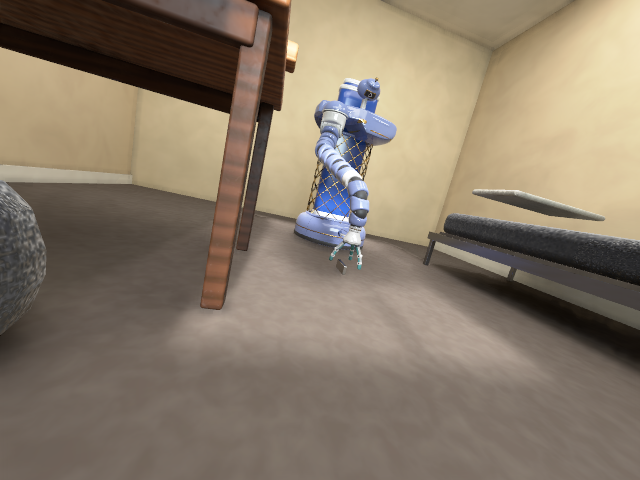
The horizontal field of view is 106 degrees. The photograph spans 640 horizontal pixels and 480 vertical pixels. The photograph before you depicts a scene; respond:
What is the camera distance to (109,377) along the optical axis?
378mm

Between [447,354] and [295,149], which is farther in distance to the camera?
[295,149]

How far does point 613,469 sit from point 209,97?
5.184ft

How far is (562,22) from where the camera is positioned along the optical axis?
236.6 cm

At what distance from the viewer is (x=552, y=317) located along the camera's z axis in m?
1.332

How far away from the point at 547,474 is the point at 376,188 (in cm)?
311.0

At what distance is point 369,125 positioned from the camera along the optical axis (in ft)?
5.597

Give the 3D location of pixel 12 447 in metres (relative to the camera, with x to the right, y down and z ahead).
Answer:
(-0.345, 0.232, 0.269)

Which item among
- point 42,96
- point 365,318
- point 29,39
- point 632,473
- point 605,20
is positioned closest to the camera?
point 632,473

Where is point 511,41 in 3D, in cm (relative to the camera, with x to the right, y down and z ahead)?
(231.2, -239.6, 290.3)

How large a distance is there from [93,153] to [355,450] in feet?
9.604

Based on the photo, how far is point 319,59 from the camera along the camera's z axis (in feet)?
9.243

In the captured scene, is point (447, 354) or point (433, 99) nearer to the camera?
point (447, 354)

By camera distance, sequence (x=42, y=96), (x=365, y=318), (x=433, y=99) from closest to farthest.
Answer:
(x=365, y=318) → (x=42, y=96) → (x=433, y=99)

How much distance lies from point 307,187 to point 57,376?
2896mm

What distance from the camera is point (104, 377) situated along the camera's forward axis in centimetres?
37.6

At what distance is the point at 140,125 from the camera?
8.667 feet

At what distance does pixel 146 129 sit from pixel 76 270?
8.830 ft

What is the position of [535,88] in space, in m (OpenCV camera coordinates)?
(2.243, -1.577, 2.504)

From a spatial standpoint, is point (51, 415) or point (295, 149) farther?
point (295, 149)

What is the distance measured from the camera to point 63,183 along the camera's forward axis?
183.9cm

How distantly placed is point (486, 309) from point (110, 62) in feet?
6.542

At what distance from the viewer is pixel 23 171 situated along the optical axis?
155.1 centimetres
